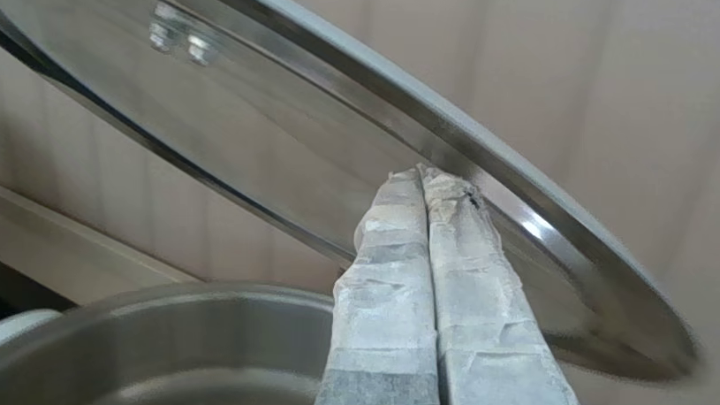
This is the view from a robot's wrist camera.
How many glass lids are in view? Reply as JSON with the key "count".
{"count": 1}
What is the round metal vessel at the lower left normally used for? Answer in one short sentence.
It is normally used for cooking food.
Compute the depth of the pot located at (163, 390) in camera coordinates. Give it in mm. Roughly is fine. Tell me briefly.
Close to 417 mm.
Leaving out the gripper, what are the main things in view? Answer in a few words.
A metal pot, a glass lid, a pale wall
